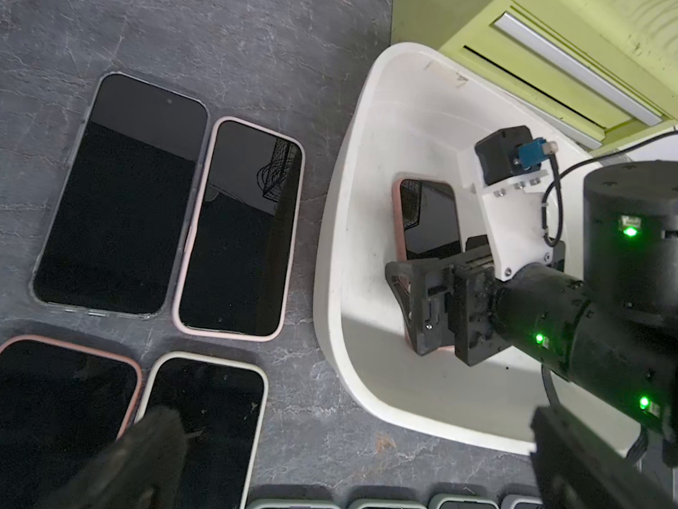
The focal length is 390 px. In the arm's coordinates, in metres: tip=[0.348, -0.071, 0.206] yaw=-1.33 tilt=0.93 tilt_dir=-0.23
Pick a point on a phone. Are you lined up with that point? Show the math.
Phone: at (111, 244)
Where the gripper would land if lowered vertically: (200, 373)
Offset right in the image ≈ -0.061 m
Offset up in the image ≈ 0.073 m
Image right, in the arm's axes = (cos(yaw), sin(yaw)) = (cos(-1.33), sin(-1.33)) = (0.238, -0.971)
Image up, in the arm's axes = (-sin(yaw), cos(yaw)) = (0.971, 0.238)
Move = offset right * image right + offset up * image up = -0.061 * (0.238, -0.971) + 0.073 * (0.971, 0.238) = (0.056, 0.077) m
New position = tip + move = (0.348, -0.071) + (0.056, 0.077) = (0.404, 0.006) m
Distance to move = sqrt(0.056^2 + 0.077^2) = 0.095 m
Lined up (within 0.02 m)? 0.095 >= 0.02, so no
